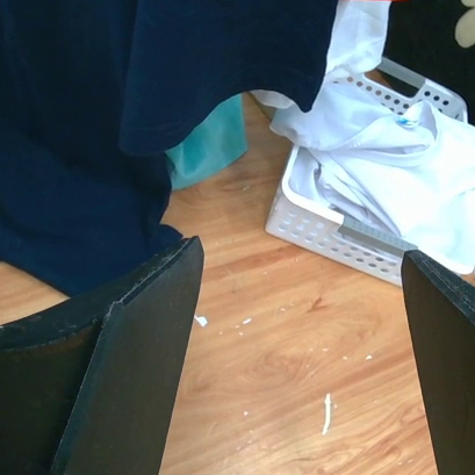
Is the teal cloth at [215, 144] within a radius of 170 millimetres around the gripper fingertips? Return JSON. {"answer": false}
Work out how far left or right the basket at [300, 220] is from the claw. (in millimetres) Return JSON. Count right as positive. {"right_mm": -6}
